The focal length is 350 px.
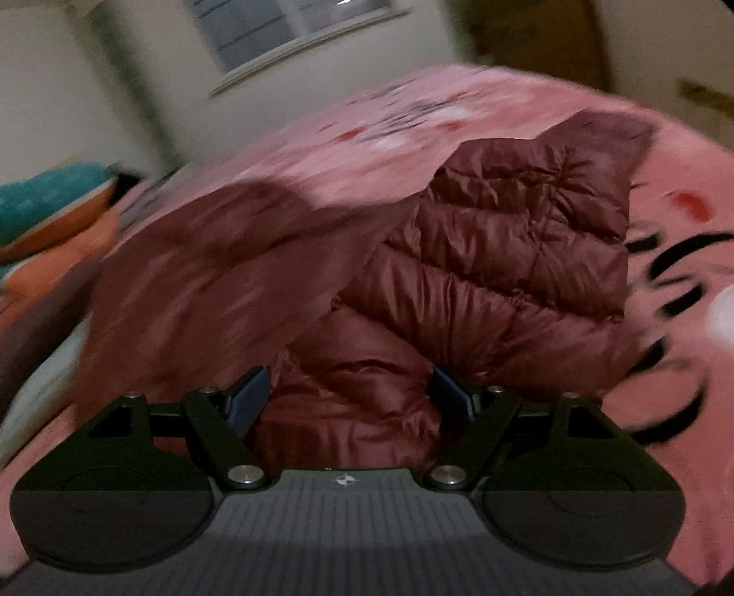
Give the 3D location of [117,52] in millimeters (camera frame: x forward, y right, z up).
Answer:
(1738, -2000, 1985)

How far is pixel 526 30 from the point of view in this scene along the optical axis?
1260mm

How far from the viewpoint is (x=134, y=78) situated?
1.93 meters

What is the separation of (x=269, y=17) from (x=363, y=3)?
27.72 inches

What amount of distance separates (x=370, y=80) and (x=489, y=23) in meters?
0.95

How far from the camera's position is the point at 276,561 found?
0.131ft

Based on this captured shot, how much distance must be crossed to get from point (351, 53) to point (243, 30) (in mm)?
886

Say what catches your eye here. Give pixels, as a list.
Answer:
- jacket (498, 256)

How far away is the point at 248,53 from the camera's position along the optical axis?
2075 millimetres

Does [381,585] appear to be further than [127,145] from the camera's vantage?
No

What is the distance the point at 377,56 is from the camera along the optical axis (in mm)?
2034

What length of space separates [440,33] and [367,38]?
52.3 centimetres

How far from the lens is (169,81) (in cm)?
203.0

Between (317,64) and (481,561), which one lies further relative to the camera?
(317,64)

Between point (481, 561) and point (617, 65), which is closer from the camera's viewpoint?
point (481, 561)

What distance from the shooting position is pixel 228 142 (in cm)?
236.6

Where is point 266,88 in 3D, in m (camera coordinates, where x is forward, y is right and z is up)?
(2.158, -0.731, 1.534)

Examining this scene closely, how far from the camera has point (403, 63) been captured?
6.770 ft
